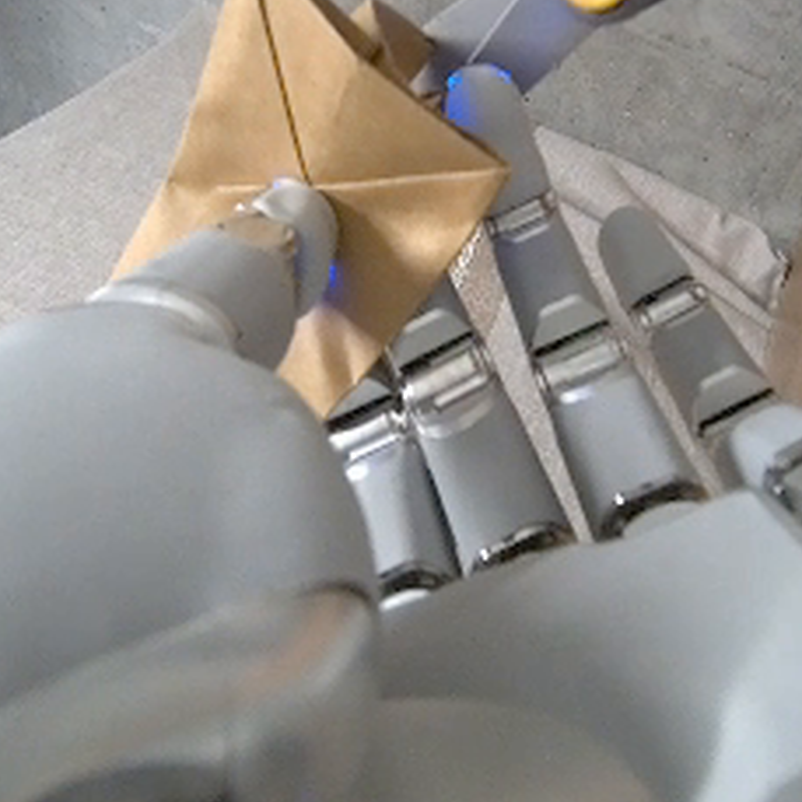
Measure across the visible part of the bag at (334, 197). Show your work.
Actual size ≈ 5.0 cm
Edges: (193, 103), (444, 270)
Size in the image = √((444 − 193)² + (270 − 103)²) = 301 px
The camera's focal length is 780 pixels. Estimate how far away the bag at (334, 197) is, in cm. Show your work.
Depth = focal length × actual size / size in the image = 780 × 5.0 / 301 = 13.0 cm
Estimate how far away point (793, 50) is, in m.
0.877
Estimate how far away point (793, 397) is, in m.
0.655
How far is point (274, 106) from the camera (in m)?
0.124
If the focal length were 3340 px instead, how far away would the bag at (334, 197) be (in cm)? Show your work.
Depth = focal length × actual size / size in the image = 3340 × 5.0 / 301 = 55.5 cm
